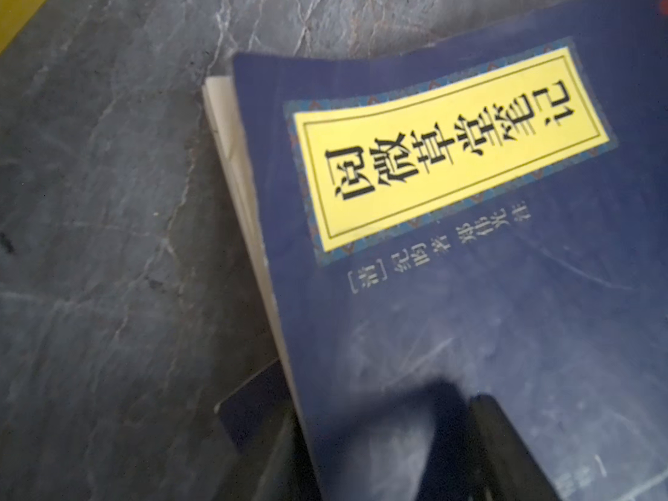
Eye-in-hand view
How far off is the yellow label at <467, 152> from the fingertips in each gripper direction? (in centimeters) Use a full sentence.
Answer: Using the gripper's own axes, the move from the fingertips to the yellow label at <467, 152> is 2.6 cm to the right, 4.7 cm up and 4.2 cm forward.
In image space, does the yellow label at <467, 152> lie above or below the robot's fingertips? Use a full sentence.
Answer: In the picture, the yellow label at <467, 152> is above the robot's fingertips.
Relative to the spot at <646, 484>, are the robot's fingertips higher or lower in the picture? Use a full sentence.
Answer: The robot's fingertips are higher in the picture.
